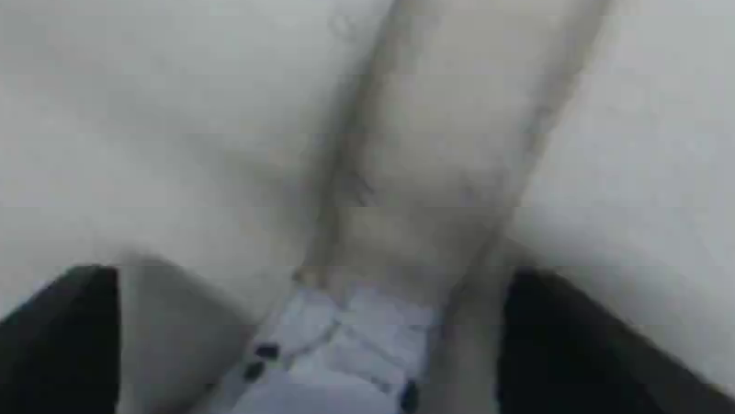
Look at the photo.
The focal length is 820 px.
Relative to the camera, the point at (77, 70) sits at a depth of twelve centimetres.
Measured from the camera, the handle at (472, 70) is eleven centimetres away.
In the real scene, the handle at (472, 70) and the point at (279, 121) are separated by three centimetres, point to point.
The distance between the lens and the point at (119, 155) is twelve centimetres.
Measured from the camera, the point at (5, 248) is twelve centimetres away.
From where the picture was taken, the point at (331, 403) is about eleven centimetres away.
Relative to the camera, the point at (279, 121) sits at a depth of twelve centimetres.
